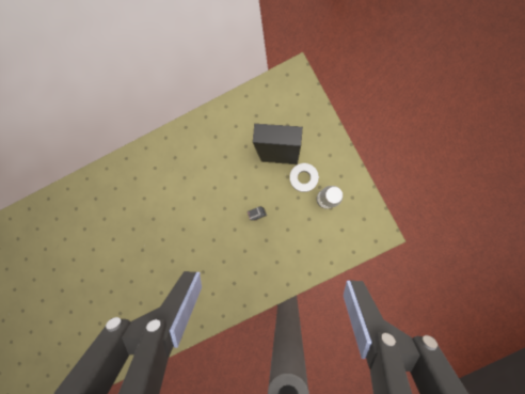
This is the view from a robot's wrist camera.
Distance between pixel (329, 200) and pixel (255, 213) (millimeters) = 148
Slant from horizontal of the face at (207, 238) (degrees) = 0
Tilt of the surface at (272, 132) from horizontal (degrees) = 0
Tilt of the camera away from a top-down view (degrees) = 8
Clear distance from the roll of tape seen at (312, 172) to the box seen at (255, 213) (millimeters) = 84
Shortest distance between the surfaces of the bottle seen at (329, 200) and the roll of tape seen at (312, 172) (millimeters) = 17
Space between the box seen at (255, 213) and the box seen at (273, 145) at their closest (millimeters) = 108
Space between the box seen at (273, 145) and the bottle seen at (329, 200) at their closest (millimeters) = 82
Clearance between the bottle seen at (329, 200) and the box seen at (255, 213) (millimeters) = 120
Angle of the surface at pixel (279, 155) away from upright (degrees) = 0
